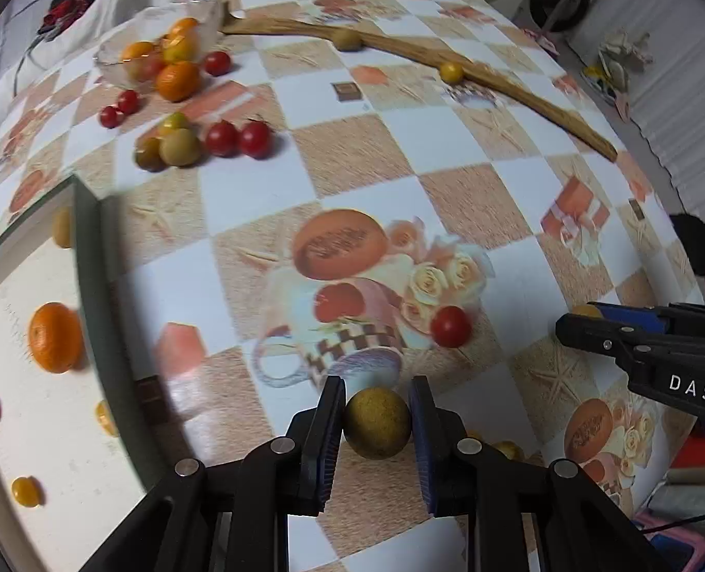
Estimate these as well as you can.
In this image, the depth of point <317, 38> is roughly twenty-four centimetres.
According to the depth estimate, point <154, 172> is eighteen centimetres from the camera.
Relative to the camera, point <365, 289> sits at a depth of seventeen centimetres.
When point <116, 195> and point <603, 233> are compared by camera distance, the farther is point <603, 233>.
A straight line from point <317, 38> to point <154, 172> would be twenty centimetres long.
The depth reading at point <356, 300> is seventeen centimetres.
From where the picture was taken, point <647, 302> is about twenty centimetres away.
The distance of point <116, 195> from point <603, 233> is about thirty-eight centimetres.
